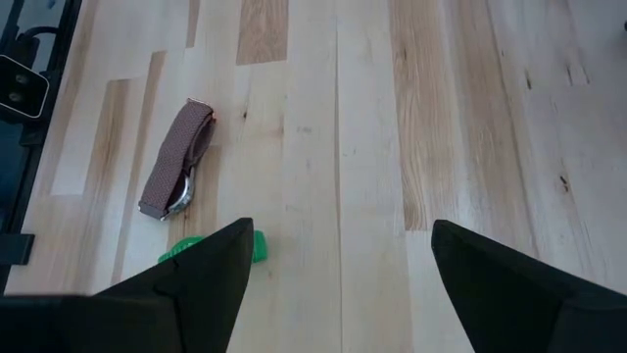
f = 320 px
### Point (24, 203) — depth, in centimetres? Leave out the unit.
27.9

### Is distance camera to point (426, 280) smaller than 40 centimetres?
yes

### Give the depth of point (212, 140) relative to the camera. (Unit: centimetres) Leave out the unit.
26.2

